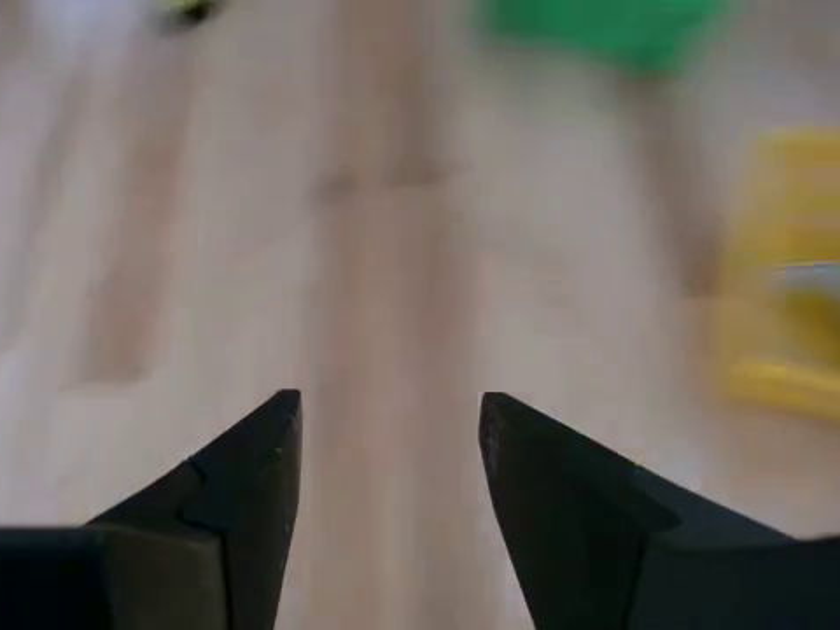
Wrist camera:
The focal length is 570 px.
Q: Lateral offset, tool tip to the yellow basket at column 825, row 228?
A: 21.2 centimeters to the right.
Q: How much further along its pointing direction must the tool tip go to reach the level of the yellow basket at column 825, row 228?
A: 16.2 centimeters.
